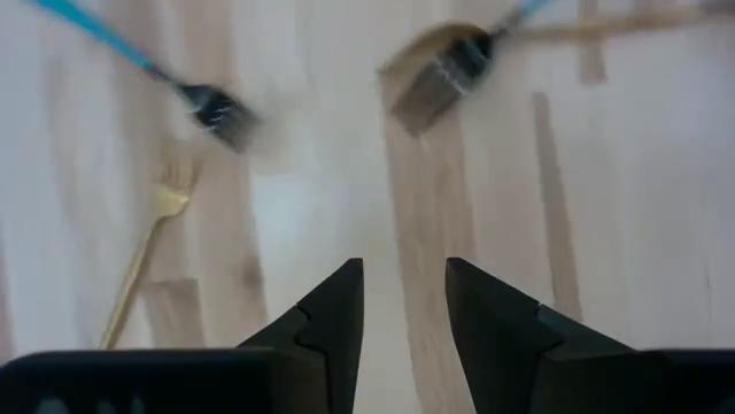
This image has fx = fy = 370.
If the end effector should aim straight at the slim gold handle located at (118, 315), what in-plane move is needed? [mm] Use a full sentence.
For the TCP to aim directly at the slim gold handle located at (118, 315), the required in-plane correction is 177 mm to the left and 92 mm down.
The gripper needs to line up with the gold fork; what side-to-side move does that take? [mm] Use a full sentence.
With respect to the gripper tips, the lateral displacement of the gold fork is 136 mm to the left.
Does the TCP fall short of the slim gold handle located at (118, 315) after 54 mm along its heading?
Yes.
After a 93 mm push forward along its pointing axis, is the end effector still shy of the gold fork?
Yes.
